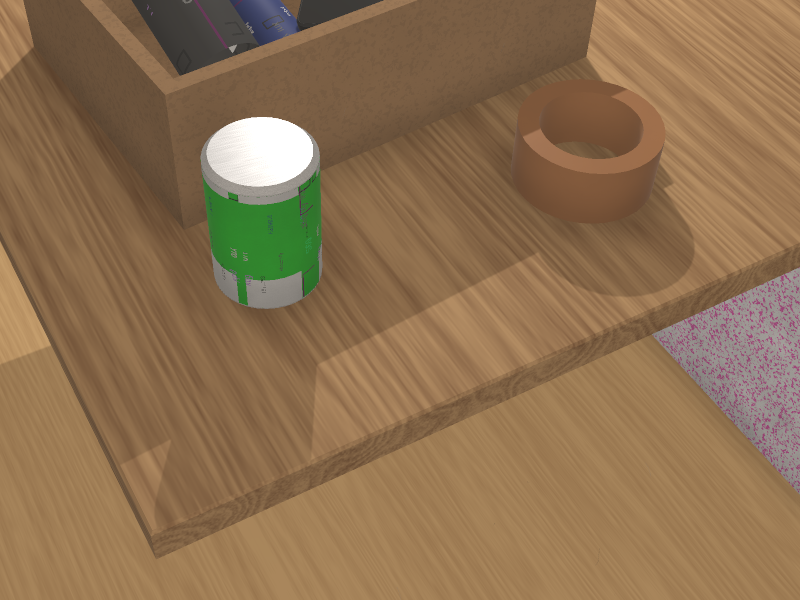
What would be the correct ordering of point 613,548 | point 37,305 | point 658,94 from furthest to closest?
point 613,548
point 658,94
point 37,305

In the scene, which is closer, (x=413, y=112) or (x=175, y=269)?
(x=175, y=269)

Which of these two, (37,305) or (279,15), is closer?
(37,305)

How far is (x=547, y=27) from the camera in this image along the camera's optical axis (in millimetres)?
945

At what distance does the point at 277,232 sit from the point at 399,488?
76.4 cm

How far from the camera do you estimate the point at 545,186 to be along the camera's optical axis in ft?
2.80

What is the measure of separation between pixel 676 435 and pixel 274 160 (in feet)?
3.06

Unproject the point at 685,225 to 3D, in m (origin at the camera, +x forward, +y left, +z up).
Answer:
(0.866, -0.208, 0.054)

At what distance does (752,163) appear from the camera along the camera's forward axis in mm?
916

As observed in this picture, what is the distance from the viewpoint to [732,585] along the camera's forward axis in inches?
54.27

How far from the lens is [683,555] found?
1.40m

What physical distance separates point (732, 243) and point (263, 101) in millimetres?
348

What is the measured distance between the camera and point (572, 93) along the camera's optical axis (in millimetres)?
890

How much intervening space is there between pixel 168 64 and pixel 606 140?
0.36 meters

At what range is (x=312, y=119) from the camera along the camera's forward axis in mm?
852

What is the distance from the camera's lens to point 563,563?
1.39 metres

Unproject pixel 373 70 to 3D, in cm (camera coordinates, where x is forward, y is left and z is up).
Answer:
(85.7, 1.9, 16.5)
